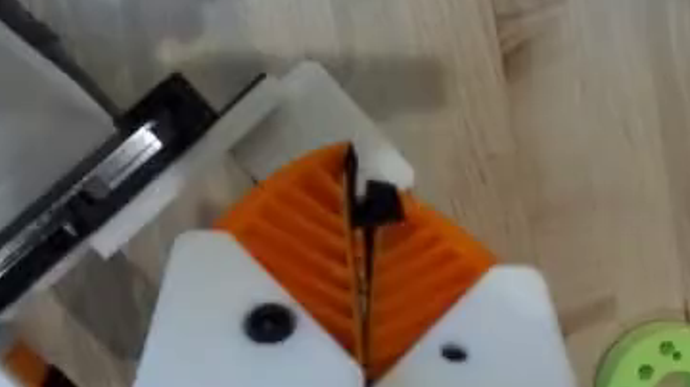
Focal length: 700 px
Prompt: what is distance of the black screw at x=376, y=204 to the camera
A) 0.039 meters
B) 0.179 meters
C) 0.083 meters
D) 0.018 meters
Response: B

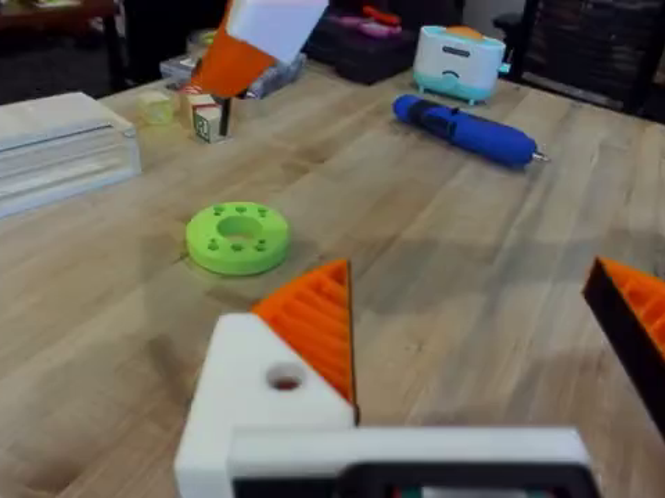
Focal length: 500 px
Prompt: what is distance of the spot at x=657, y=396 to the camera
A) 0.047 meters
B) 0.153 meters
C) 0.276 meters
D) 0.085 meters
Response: B

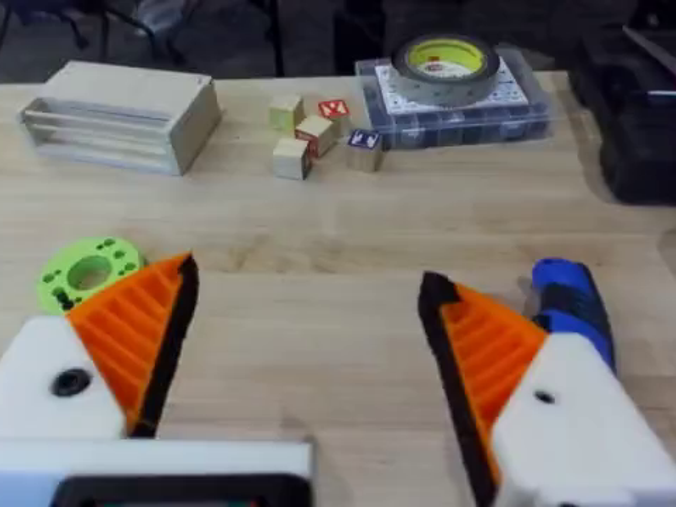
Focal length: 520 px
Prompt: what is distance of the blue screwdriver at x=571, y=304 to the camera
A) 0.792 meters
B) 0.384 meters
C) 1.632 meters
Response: B

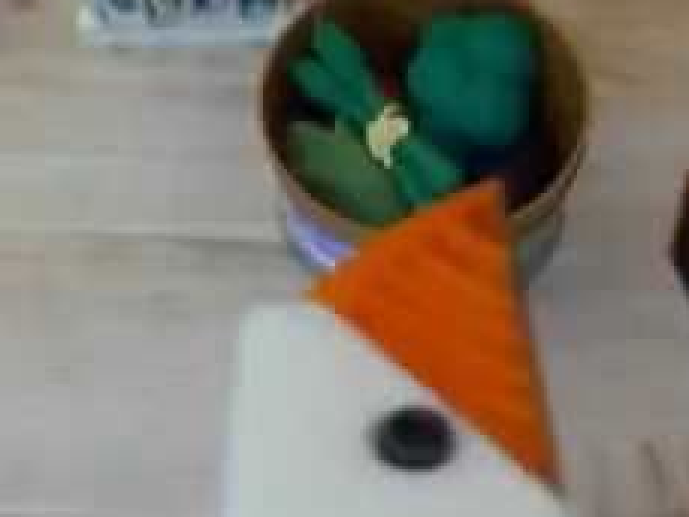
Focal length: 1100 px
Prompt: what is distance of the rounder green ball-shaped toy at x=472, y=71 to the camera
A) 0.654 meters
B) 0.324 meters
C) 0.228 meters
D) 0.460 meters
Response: D

